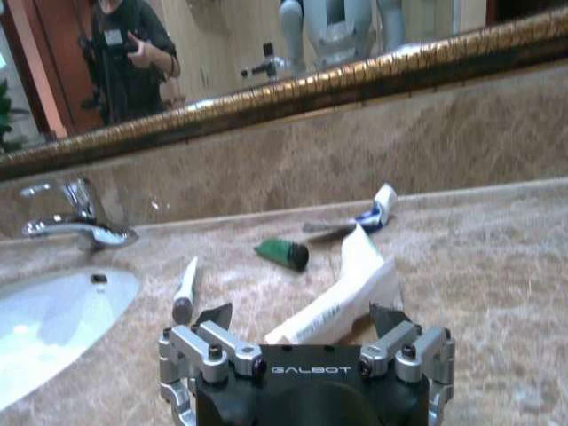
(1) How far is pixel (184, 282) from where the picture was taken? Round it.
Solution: 37 centimeters
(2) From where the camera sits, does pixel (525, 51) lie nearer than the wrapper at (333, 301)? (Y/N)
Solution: N
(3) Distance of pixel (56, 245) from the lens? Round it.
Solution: 72 centimeters
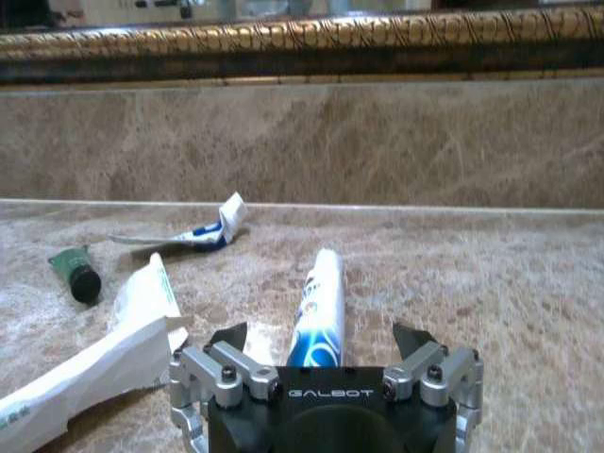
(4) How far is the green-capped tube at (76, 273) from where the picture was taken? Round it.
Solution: 29 centimeters
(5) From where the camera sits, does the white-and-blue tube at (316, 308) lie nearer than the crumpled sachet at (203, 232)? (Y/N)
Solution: Y
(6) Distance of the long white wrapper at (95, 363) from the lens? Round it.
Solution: 20 centimeters
